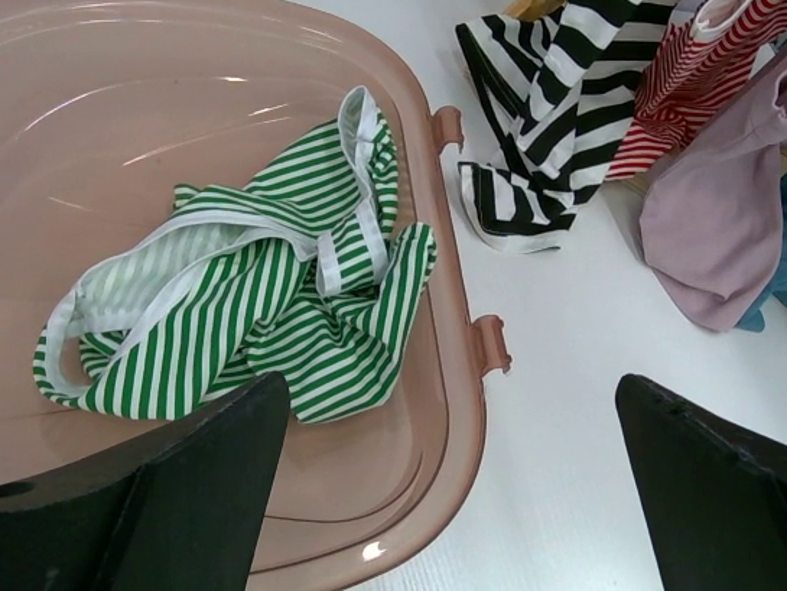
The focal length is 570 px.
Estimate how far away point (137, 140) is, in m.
0.450
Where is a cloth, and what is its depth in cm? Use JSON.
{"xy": [275, 275], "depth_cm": 38.5}
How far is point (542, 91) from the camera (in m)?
0.471
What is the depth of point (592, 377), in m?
0.500
